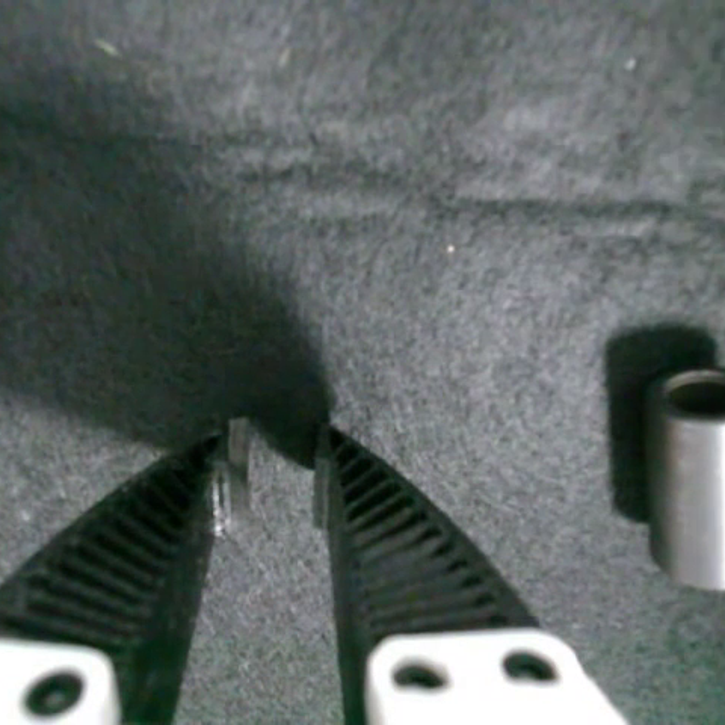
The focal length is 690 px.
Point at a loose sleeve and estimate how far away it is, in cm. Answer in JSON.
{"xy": [713, 476], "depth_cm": 11.1}
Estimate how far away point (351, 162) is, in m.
0.105
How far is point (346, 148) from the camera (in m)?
0.104
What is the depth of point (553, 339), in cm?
11.7
